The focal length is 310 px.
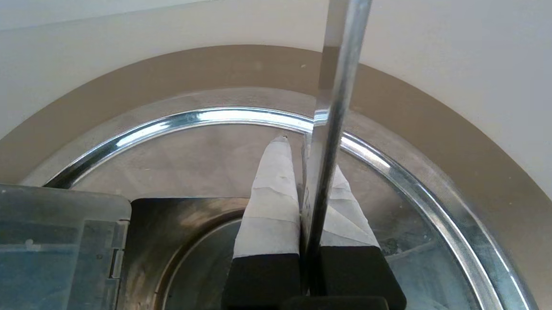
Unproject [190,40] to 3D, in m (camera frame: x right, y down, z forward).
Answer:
(-0.050, -0.068, 0.184)

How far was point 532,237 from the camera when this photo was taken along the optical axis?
5.19 inches

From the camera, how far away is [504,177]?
142 mm

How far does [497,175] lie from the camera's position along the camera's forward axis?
0.14 m

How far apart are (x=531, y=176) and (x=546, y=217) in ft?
0.06

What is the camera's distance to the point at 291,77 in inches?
6.56

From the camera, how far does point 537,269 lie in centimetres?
12.8

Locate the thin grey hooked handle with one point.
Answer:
(340, 74)

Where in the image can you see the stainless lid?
(191, 155)

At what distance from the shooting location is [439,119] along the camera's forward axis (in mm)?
156

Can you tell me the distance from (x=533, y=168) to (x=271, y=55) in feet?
0.45

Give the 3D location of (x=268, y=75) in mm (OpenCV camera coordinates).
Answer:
(-4, -42, 168)

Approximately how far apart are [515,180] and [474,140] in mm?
24

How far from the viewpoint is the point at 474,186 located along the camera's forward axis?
14.3 centimetres

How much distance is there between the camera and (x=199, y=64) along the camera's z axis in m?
0.17
